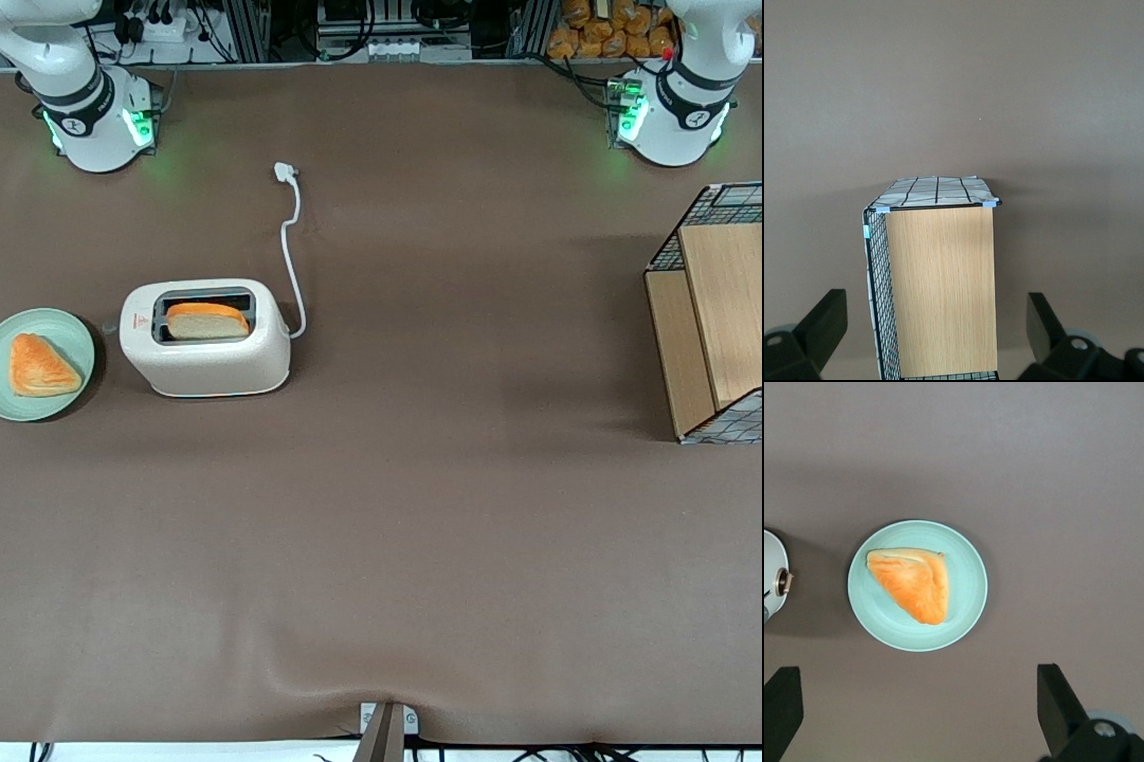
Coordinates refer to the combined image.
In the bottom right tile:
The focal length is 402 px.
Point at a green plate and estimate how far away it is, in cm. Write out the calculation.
Pixel: (963, 586)
Edges: (847, 586), (987, 586)
Size in pixels = 987 - 847 = 140 px
Physical size ≈ 20.2 cm
Distance = focal length * physical size / size in pixels = 402 * 20.2 / 140 = 58.0 cm
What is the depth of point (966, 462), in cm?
56.0
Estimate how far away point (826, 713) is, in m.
0.64
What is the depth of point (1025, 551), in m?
0.59
